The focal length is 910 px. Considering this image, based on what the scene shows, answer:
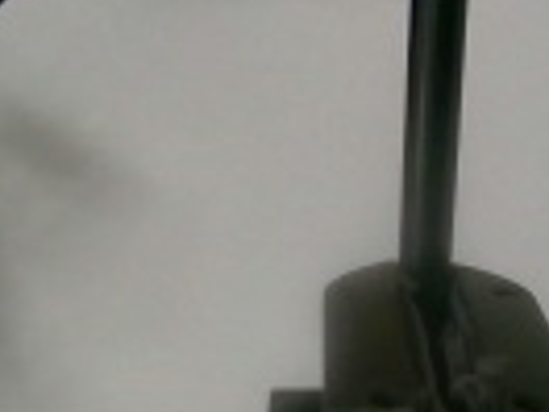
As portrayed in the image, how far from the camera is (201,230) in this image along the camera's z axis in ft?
1.043

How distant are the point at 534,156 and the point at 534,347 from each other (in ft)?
0.588

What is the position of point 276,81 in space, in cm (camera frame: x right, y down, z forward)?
(0.1, -4.6, 34.8)

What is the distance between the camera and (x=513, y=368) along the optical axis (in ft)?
0.258

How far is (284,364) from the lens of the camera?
0.846ft

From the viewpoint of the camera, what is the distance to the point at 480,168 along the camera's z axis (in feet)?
0.858

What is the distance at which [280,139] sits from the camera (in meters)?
0.324

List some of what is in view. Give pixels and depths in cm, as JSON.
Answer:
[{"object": "stick", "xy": [434, 72], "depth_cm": 7.7}]

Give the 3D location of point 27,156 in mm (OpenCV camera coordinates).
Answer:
(-112, -22, 426)

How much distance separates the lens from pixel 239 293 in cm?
28.7

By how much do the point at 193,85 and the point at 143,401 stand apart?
0.484 feet

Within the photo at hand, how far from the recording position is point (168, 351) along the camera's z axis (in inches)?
11.41

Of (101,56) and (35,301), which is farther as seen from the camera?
(101,56)

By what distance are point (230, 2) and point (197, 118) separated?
68mm

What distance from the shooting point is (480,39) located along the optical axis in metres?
0.297

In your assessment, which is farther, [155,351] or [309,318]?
[155,351]

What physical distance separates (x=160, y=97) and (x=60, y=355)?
122mm

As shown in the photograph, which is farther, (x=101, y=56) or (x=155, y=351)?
(x=101, y=56)
